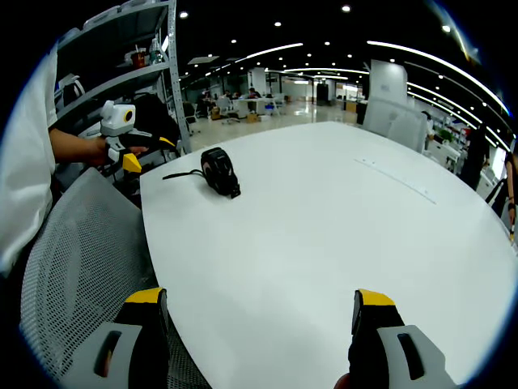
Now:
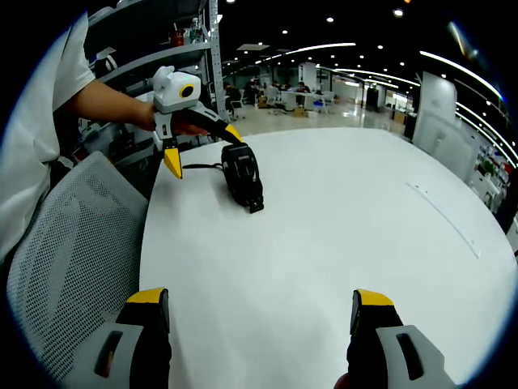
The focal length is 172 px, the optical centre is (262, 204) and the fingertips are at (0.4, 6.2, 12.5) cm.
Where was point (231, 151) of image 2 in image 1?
[210, 154]
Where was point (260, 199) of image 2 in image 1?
[237, 187]
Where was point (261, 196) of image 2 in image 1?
[238, 184]
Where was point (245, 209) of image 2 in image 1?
[227, 197]
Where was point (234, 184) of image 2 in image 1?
[216, 179]
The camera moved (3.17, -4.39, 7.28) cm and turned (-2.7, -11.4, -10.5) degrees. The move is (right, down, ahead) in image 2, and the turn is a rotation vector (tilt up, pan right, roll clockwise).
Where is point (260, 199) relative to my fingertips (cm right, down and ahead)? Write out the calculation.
In image 1: (237, 187)
Lens distortion: small
With the camera's turn undone = (237, 187) rotated by (2.7, 11.4, 10.5) degrees = (275, 178)
Shift in y = 178 - 199 = -21 px
Pixels from centre = 178 - 204 = -26 px
Depth = (focal length * move down - pixels from centre * move ahead) / shift = (172 * (-4.39) - (-26) * 7.28) / (-21) = (-755.08 - (-189.28)) / (-21) = -565.8 / (-21) = 26.9 cm
Right of the camera = (x - centre x) * depth / focal length = (260 - 262) * 26.9 / 172 = -0.3 cm
Down from the camera = (y - centre y) * depth / focal length = (199 - 204) * 26.9 / 172 = -0.8 cm
From the fingertips = (right, down, depth) - fingertips = (-0.3, -0.8, 26.9) - (0.4, 6.2, 12.5) = (-0.7, -7.0, 14.4) cm
Would the fingertips close on that exact spot? no
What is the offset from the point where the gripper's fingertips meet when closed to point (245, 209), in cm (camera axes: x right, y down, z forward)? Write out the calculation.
In image 1: (227, 197)
Lens distortion: small
With the camera's turn undone = (227, 197) rotated by (2.7, 11.4, 10.5) degrees = (264, 186)
Shift in y = 186 - 209 = -23 px
Pixels from centre = 186 - 204 = -18 px
Depth = (focal length * move down - pixels from centre * move ahead) / shift = (172 * (-4.39) - (-18) * 7.28) / (-23) = (-755.08 - (-131.04)) / (-23) = -624.04 / (-23) = 27.1 cm
Right of the camera = (x - centre x) * depth / focal length = (245 - 262) * 27.1 / 172 = -2.7 cm
Down from the camera = (y - centre y) * depth / focal length = (209 - 204) * 27.1 / 172 = 0.8 cm
From the fingertips = (right, down, depth) - fingertips = (-2.7, 0.8, 27.1) - (0.4, 6.2, 12.5) = (-3.1, -5.4, 14.6) cm
Would the fingertips close on that exact spot? no
